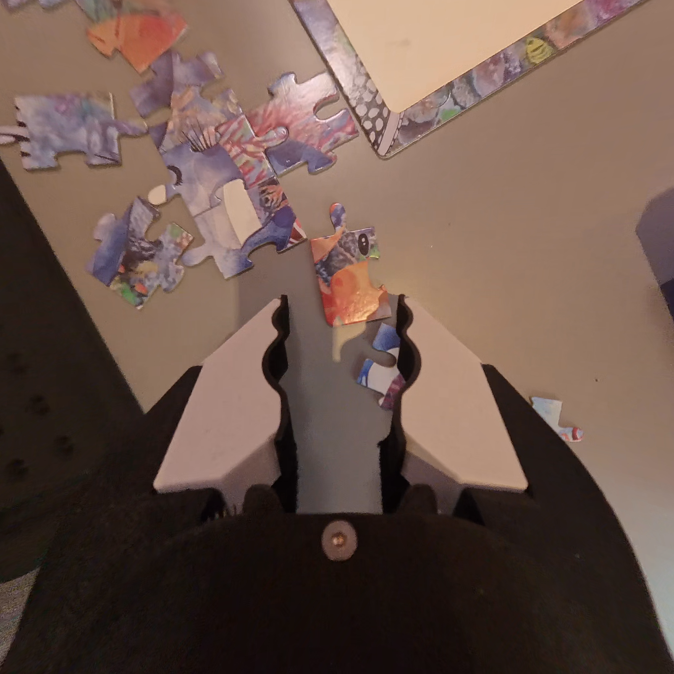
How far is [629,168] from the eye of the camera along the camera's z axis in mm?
153

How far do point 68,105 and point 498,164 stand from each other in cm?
21.7

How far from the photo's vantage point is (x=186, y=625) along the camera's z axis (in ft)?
0.139

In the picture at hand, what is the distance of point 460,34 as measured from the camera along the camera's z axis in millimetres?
147

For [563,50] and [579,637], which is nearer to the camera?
[579,637]

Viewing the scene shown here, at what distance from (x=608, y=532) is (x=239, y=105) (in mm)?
204

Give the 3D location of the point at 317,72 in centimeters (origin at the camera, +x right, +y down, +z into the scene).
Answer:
(-1.0, -13.3, 15.0)

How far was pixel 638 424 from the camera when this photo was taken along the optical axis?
0.164 metres

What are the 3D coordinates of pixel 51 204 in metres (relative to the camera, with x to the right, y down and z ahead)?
(-0.144, -0.067, 0.156)

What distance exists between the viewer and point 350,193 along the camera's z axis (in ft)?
0.509

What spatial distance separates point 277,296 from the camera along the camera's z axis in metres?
0.161

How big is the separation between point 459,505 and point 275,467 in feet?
0.135

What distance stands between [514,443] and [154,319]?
0.545 ft

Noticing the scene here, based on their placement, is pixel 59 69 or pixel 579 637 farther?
pixel 59 69

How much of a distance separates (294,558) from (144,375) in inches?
5.86

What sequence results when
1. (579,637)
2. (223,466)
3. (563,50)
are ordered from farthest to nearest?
(563,50) → (223,466) → (579,637)

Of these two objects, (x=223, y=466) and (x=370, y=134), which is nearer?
(x=223, y=466)

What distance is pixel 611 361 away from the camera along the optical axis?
0.161 m

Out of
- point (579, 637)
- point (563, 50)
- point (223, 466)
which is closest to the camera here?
point (579, 637)

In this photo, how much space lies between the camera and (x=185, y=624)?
43mm

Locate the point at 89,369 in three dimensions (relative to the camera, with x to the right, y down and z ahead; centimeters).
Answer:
(-12.0, 1.5, 15.3)

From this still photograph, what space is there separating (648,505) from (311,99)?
28.0 cm

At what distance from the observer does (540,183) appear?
154 millimetres
